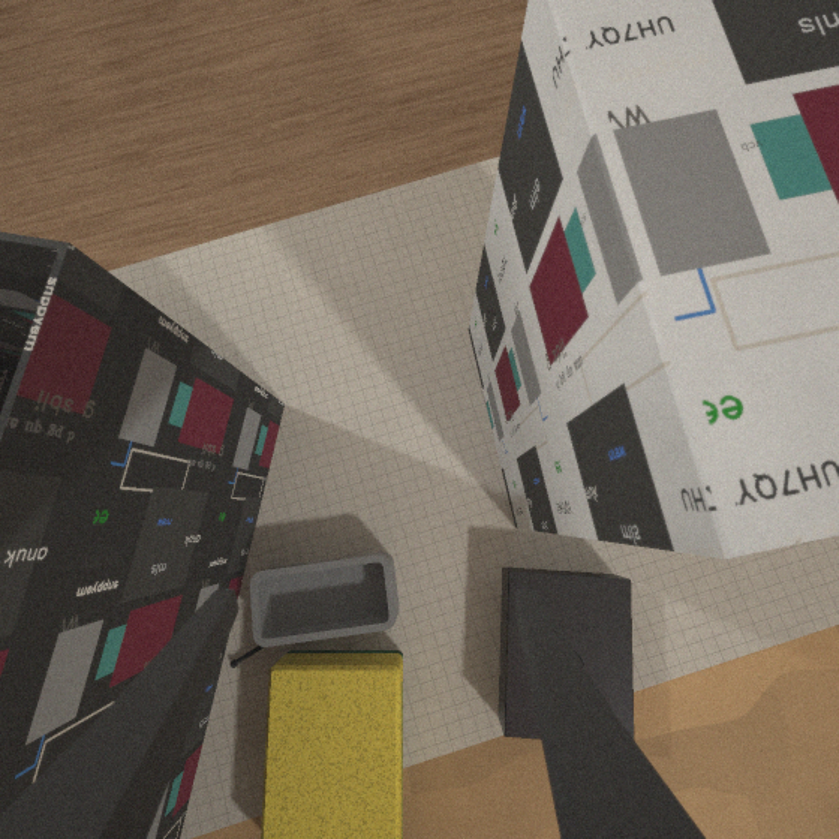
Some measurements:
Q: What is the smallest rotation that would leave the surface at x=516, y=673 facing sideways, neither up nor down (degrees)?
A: ~90°
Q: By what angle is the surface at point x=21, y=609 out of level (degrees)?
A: ~90°
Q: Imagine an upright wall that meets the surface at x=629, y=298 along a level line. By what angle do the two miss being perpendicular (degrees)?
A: ~90°
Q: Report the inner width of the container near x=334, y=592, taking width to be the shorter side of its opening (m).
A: ~0.03 metres
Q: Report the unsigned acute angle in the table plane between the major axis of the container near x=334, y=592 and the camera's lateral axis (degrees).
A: ~8°
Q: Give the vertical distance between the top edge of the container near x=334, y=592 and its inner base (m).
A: ~0.02 metres
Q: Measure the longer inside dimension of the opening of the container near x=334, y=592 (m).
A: ~0.07 metres
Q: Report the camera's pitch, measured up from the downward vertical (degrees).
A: ~11°
